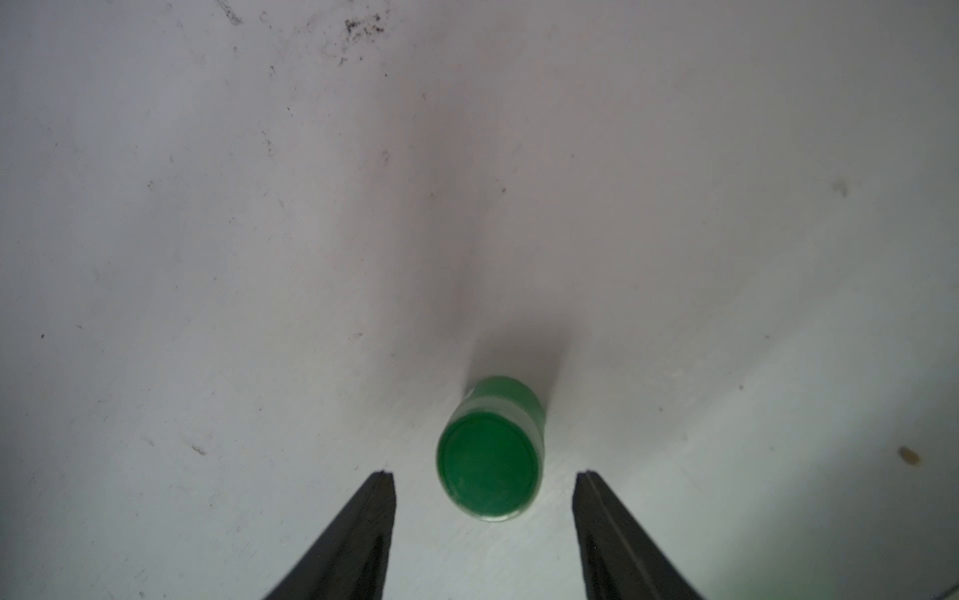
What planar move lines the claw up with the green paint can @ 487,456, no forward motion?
right: 0.1 centimeters, up: 0.2 centimeters
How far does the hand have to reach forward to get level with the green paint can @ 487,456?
about 0.8 centimeters
